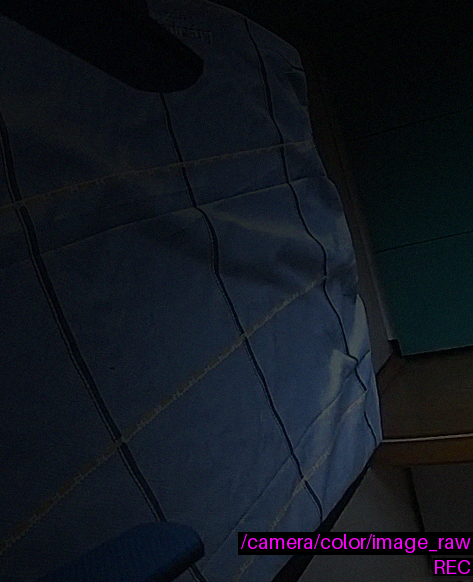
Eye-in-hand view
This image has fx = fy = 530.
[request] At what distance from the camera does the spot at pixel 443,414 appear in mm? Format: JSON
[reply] {"result_mm": 1442}
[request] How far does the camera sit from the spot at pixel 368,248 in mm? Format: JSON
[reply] {"result_mm": 1936}
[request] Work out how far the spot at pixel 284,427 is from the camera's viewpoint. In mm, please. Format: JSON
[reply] {"result_mm": 479}
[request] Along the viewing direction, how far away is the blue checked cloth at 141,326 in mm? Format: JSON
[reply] {"result_mm": 364}
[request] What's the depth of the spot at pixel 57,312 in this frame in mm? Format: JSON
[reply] {"result_mm": 310}
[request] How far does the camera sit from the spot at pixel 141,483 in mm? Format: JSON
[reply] {"result_mm": 332}
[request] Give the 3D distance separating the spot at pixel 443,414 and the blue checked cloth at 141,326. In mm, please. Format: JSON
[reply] {"result_mm": 1310}
